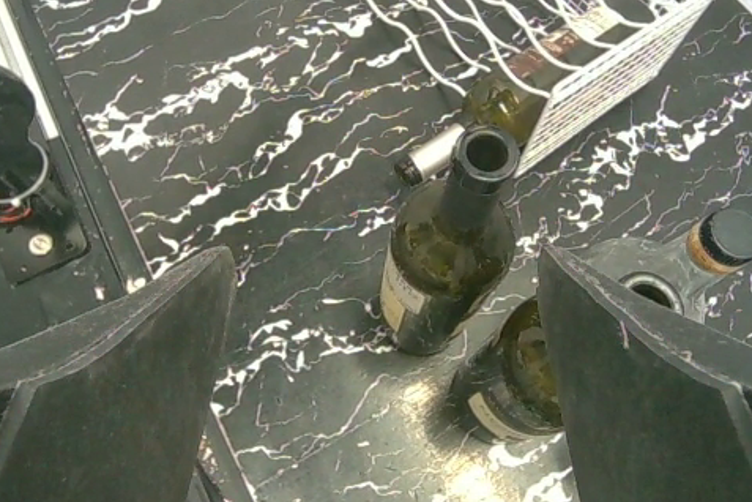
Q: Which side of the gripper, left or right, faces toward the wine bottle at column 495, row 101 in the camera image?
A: right
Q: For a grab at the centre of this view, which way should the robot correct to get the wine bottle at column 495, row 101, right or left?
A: right
